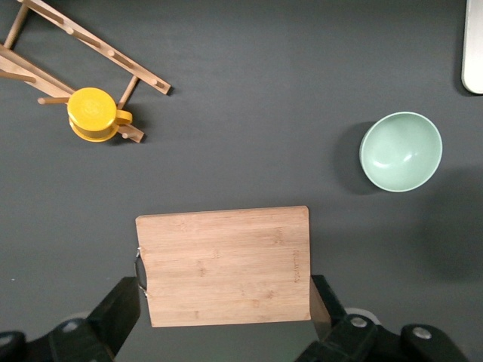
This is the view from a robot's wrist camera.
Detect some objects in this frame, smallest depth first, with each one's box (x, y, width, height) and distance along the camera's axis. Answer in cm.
yellow mug: [67, 87, 65, 55], 43.7 cm
wooden mug rack: [0, 0, 171, 143], 45.6 cm
light green bowl: [359, 112, 83, 80], 52.7 cm

